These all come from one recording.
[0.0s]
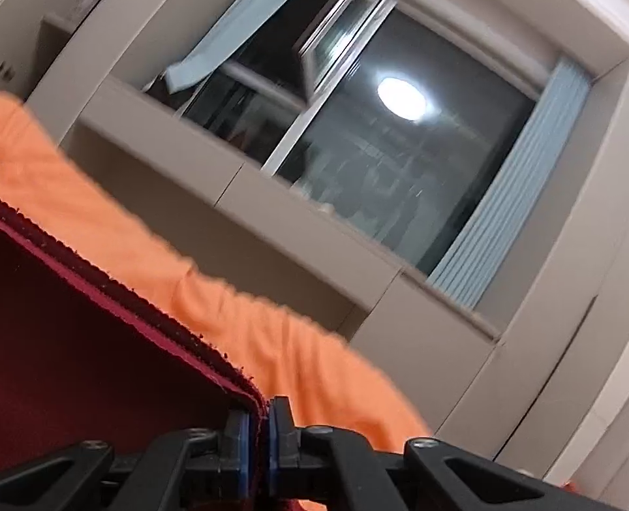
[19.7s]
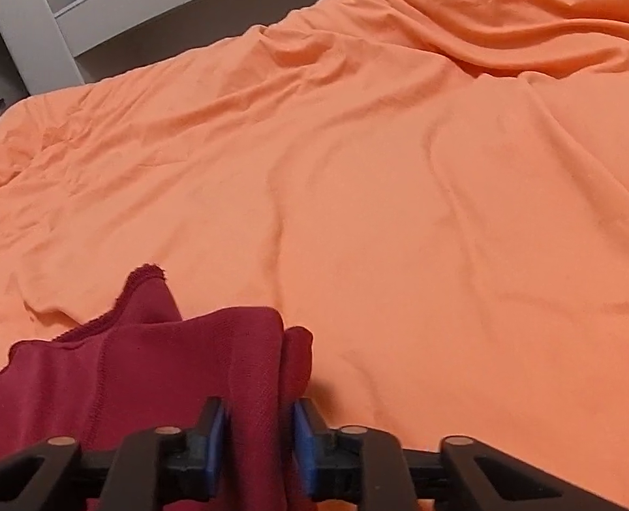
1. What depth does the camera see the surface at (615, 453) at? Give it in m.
Estimated at 0.14 m.
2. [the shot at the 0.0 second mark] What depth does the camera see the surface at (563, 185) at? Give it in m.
The depth is 1.99 m.
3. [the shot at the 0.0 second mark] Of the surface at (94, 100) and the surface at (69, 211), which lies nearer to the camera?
The surface at (69, 211).
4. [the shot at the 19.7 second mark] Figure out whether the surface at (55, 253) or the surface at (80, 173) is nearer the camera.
The surface at (55, 253) sits closer.
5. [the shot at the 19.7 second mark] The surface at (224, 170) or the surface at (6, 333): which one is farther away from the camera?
It's the surface at (224, 170).
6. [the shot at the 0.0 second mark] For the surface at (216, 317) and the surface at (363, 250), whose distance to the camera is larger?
The more distant is the surface at (363, 250).
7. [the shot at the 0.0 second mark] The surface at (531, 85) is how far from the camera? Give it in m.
Estimated at 2.50 m.
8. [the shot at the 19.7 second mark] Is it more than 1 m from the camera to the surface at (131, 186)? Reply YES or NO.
NO
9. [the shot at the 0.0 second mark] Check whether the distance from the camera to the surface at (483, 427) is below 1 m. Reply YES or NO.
NO
